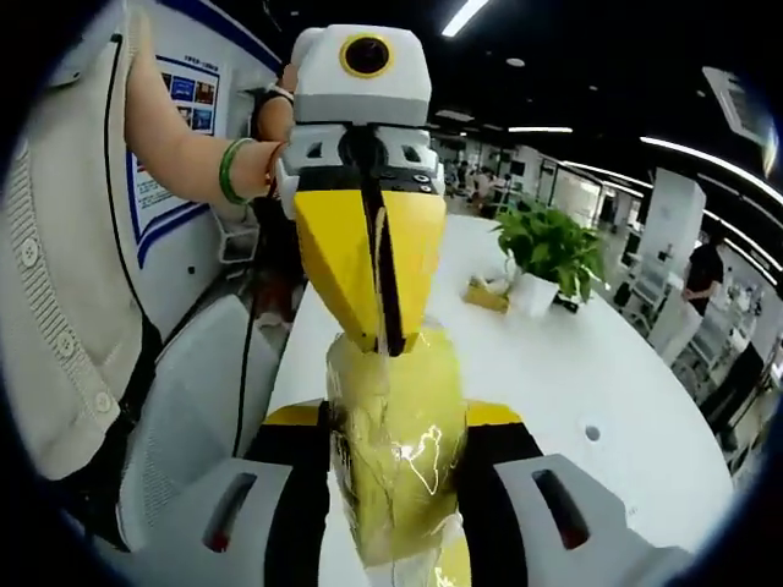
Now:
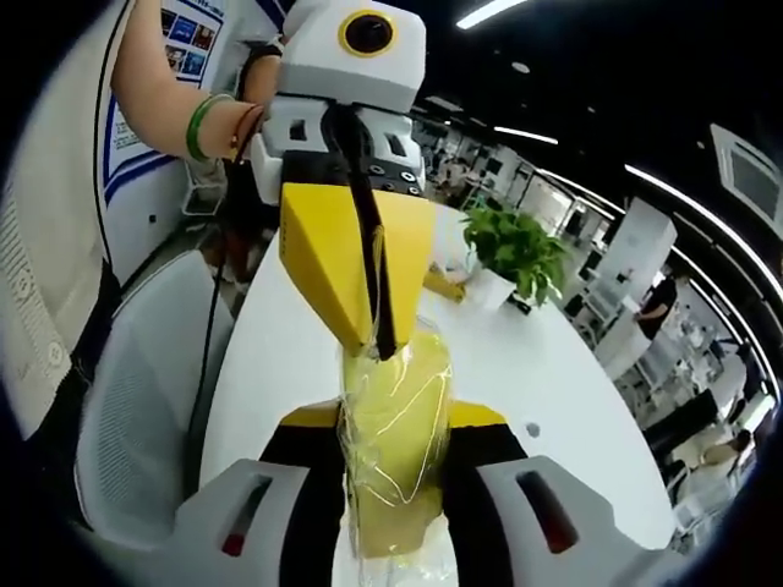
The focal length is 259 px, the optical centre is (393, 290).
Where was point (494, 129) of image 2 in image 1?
[509, 130]
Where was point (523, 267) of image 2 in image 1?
[561, 264]
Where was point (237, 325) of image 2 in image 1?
[282, 362]
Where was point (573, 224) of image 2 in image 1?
[606, 211]
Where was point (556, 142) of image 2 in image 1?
[570, 130]
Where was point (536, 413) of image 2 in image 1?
[594, 413]
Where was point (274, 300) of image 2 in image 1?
[317, 334]
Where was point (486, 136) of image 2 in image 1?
[503, 139]
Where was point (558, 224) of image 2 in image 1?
[592, 214]
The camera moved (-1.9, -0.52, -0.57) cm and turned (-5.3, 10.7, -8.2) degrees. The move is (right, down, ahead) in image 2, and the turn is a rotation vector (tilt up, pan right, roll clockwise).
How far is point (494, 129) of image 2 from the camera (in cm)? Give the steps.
Same point in image 1: (509, 130)
Lens distortion: too large to triangulate
Depth ≈ 471.5 cm
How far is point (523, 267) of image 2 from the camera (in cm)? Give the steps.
Same point in image 1: (561, 264)
Lens distortion: too large to triangulate
Depth ≈ 64.8 cm
